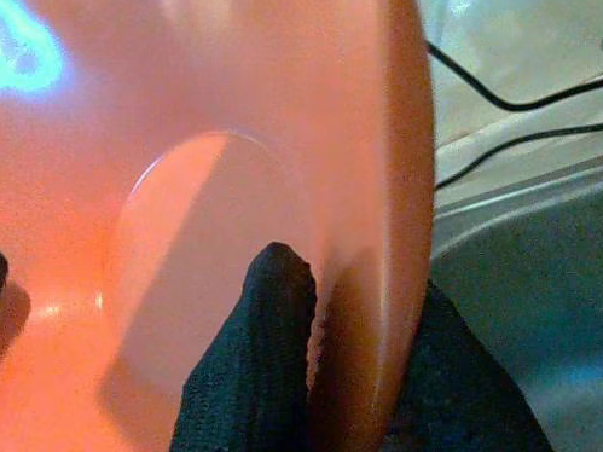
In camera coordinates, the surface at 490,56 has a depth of 40.7 cm.
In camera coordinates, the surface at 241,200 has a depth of 14.4 cm.
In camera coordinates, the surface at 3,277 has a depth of 16.0 cm.
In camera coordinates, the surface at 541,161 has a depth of 39.1 cm.
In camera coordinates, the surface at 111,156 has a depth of 18.2 cm.
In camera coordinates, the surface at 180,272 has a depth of 15.8 cm.
